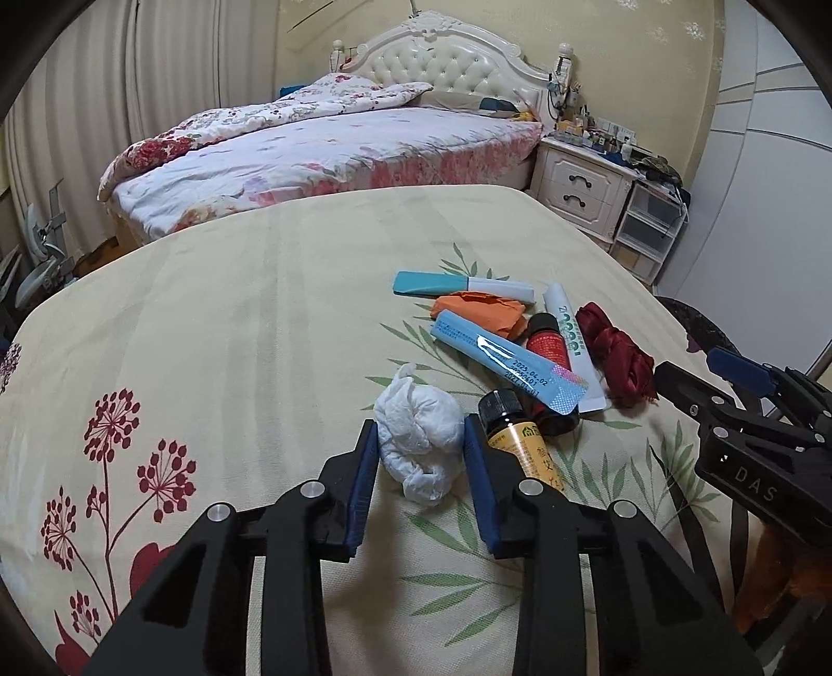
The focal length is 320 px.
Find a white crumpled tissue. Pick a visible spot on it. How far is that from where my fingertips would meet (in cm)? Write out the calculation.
Where the fingertips would meet: at (420, 432), depth ~ 13.1 cm
White crumpled tissue: at (418, 442), depth ~ 10.6 cm
Ahead = object depth - fingertip depth = 10.6 - 13.1 = -2.5 cm
Right of the fingertips ~ 0.0 cm
Down from the fingertips ~ -0.3 cm
Total distance = sqrt(ahead**2 + right**2 + down**2) = sqrt((-2.5)**2 + 0.0**2 + (-0.3)**2) = 2.5 cm
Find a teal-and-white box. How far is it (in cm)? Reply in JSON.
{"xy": [457, 284], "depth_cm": 20.6}
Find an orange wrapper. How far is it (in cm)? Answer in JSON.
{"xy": [481, 309], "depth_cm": 18.5}
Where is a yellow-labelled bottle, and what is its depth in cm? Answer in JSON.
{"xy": [520, 437], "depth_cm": 12.1}
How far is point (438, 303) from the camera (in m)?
0.190
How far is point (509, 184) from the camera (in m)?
1.243
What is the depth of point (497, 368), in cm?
14.9
